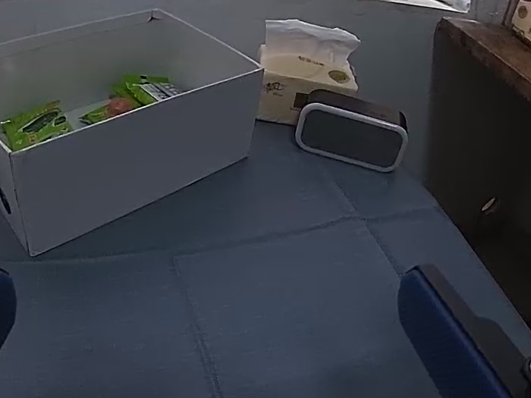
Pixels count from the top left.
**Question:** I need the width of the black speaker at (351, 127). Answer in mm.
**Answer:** 81

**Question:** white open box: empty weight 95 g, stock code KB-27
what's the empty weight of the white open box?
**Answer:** The white open box weighs 95 g empty.

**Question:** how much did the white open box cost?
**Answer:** can't tell from the photo

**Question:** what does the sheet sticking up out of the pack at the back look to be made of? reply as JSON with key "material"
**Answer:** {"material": "tissue paper"}

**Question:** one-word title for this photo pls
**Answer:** Tabletop

